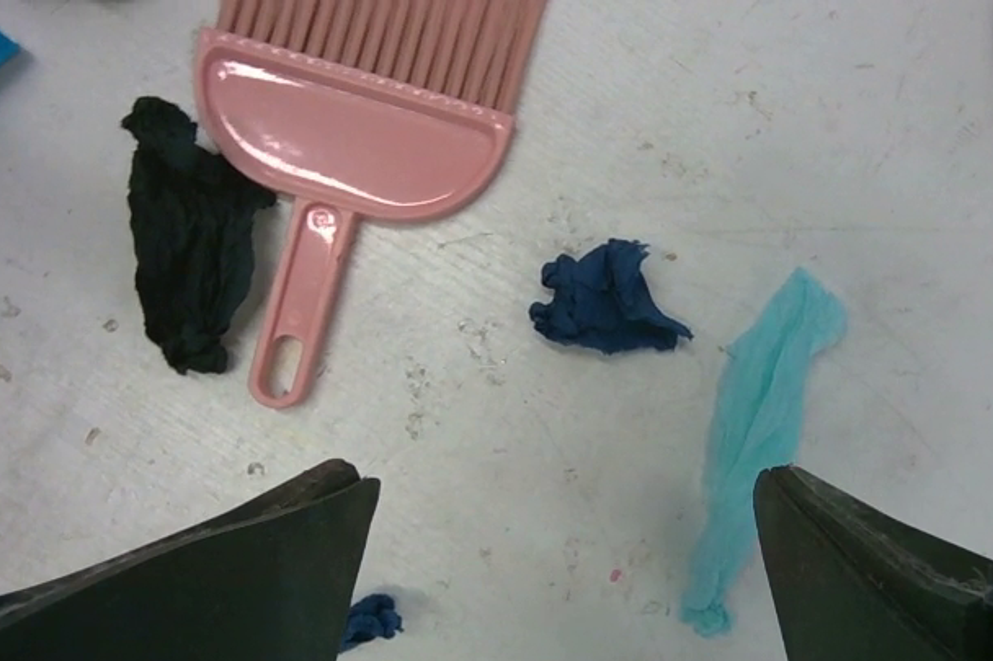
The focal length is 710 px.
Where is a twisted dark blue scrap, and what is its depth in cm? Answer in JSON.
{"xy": [601, 314], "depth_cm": 27.1}
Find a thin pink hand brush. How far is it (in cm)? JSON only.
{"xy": [356, 90], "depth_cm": 27.3}
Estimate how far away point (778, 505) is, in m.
0.134
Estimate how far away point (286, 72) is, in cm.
27.1
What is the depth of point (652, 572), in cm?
28.9
